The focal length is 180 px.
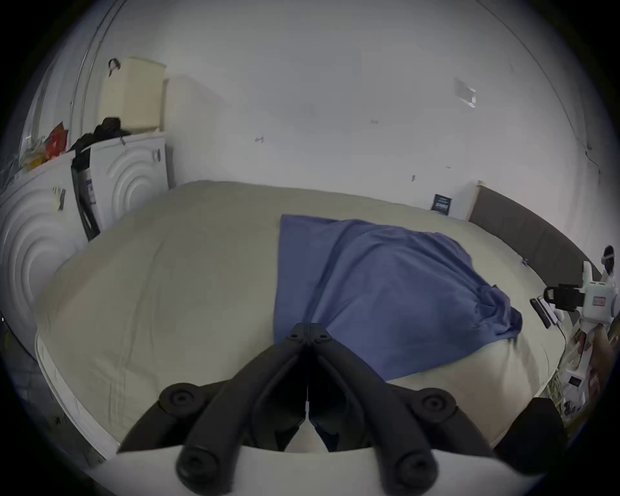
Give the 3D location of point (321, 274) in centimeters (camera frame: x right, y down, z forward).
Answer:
(2.1, 5.2, 36.1)

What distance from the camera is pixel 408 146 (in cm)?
91.8

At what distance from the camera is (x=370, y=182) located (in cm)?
104.8

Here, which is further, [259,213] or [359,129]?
[359,129]

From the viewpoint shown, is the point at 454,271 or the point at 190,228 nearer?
the point at 454,271

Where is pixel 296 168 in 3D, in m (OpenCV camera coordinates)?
(-0.082, -0.472, 1.004)

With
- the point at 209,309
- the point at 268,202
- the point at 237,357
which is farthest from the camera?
the point at 268,202

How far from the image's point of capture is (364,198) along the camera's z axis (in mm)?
1008

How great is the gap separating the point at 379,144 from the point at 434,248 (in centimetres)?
77.2

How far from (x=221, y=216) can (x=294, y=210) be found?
26.4 centimetres

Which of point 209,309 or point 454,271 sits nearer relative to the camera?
point 209,309

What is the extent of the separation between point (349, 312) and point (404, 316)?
0.108 meters

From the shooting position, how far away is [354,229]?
527 mm

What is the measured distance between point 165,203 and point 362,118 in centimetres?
109.4

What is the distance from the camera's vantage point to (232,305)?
0.899 ft

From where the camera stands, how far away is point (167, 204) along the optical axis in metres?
0.606

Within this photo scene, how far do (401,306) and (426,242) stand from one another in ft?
0.952

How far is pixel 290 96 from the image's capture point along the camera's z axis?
779 millimetres

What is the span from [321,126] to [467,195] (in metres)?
1.227

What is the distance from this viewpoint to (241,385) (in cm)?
5.3

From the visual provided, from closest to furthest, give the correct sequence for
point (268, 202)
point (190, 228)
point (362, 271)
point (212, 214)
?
point (362, 271) < point (190, 228) < point (212, 214) < point (268, 202)

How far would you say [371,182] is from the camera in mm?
1048

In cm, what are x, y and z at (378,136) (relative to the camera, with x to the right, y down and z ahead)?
(40.1, -66.1, 89.9)
